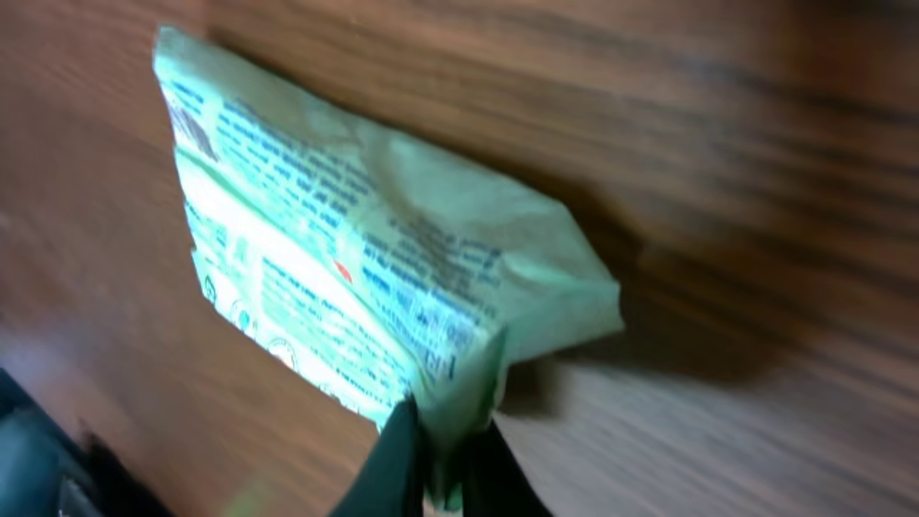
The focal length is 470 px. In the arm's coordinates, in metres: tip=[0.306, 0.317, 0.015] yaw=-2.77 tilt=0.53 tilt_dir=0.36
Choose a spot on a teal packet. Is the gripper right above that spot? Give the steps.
Teal packet: at (404, 272)
Spot straight below the gripper: (504, 366)
Offset right in the image ≈ -0.008 m
Offset up in the image ≈ 0.034 m
Image right, in the arm's axes = (cos(yaw), sin(yaw)) = (cos(-2.77), sin(-2.77)) = (-0.932, -0.363)
Image up, in the arm's axes = (-sin(yaw), cos(yaw)) = (0.363, -0.932)
Move = offset right × image right + offset up × image up = -0.008 × (-0.932, -0.363) + 0.034 × (0.363, -0.932) = (0.020, -0.029) m
New position = tip + move = (0.306, 0.317) + (0.020, -0.029) = (0.326, 0.288) m
Distance to move = √(0.020² + (-0.029)²) = 0.035 m
Lined up (within 0.02 m)? 0.035 ≥ 0.02, so no
